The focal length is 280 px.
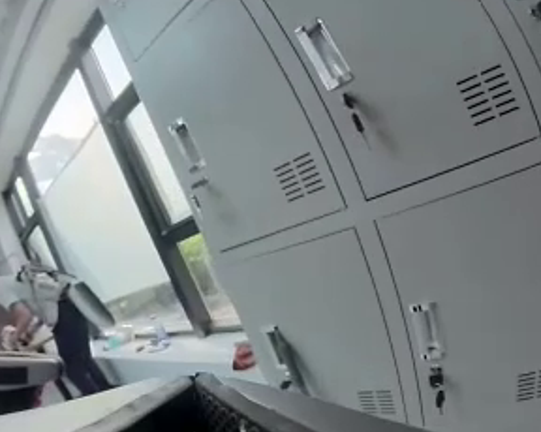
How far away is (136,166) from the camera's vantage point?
1.923m

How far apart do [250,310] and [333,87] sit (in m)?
0.415

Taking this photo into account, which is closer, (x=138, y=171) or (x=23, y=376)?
(x=23, y=376)

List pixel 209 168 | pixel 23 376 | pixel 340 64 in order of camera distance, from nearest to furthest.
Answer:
1. pixel 23 376
2. pixel 340 64
3. pixel 209 168

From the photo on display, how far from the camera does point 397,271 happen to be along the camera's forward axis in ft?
1.389

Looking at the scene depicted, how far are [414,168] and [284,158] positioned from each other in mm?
188

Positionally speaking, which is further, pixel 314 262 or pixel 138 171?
pixel 138 171

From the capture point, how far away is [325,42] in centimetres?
39.9

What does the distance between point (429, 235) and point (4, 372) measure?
0.528 metres

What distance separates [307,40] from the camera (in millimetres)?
407

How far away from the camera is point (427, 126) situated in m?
0.375

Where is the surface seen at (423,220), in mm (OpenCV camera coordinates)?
(215, 4, 399)

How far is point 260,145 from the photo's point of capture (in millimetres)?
471

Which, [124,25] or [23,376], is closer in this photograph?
[23,376]

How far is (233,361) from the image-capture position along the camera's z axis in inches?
55.73

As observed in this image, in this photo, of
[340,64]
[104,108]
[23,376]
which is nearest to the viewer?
[23,376]

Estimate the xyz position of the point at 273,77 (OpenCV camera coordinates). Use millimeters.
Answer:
(11, -217, 439)

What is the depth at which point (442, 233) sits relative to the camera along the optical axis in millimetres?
391

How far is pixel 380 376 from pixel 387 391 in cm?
3.6

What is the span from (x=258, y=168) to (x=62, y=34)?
7.922 ft

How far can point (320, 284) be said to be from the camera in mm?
475

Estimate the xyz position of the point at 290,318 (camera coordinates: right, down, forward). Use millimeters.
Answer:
(41, 186, 511)

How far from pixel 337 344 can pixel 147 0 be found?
76.8 cm
